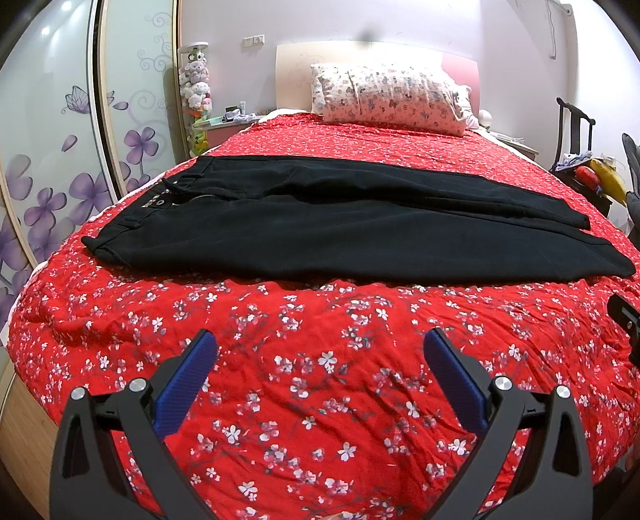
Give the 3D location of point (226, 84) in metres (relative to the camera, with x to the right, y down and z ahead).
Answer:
(-0.734, -1.379, 1.518)

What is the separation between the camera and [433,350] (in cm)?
9.7

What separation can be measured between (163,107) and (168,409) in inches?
85.29

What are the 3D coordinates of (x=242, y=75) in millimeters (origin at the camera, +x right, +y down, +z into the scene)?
(-599, -1417, 1476)

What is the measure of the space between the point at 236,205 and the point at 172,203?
0.144 m

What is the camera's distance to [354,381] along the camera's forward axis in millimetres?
129

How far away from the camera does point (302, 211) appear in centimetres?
31.5

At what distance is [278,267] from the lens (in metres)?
0.208

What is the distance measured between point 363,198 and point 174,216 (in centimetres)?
27.6

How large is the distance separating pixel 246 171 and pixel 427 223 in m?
0.330

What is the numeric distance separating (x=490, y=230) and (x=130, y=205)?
1.874 feet

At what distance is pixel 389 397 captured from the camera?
120mm

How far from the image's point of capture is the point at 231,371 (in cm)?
13.9

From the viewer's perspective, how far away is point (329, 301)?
179 millimetres

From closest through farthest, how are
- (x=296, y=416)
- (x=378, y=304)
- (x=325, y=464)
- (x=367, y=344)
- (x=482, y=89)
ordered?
(x=325, y=464), (x=296, y=416), (x=367, y=344), (x=378, y=304), (x=482, y=89)

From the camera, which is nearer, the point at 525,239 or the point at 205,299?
the point at 205,299

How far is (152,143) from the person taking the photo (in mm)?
1401

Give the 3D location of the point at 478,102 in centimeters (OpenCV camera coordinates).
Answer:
(114.3, -114.1, 126.9)

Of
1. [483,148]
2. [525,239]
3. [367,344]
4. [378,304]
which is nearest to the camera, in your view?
[367,344]

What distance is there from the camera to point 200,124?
152.6cm

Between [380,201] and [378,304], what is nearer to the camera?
[378,304]

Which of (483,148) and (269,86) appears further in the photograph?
(269,86)

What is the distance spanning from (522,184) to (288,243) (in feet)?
2.144
